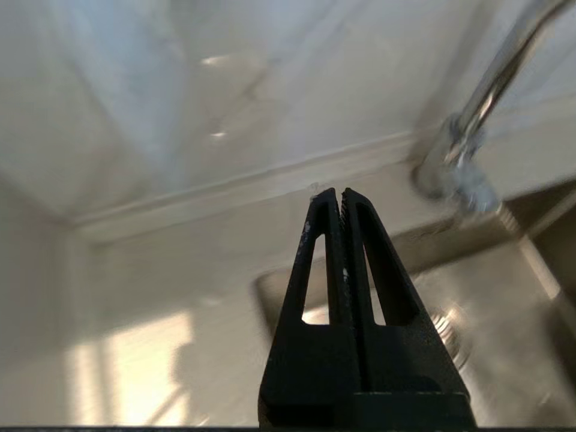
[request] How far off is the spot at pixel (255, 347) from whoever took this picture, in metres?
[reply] Looks like 0.384 m.
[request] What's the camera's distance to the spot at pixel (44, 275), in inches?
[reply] Around 13.7 in.
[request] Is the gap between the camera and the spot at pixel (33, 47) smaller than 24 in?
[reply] Yes.
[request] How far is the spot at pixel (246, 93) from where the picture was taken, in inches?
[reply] 13.9 in, roughly.
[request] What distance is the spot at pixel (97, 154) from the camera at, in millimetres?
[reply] Looks like 360 mm.
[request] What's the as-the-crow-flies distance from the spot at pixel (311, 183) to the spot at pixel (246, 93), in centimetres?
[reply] They're about 16.7 cm apart.
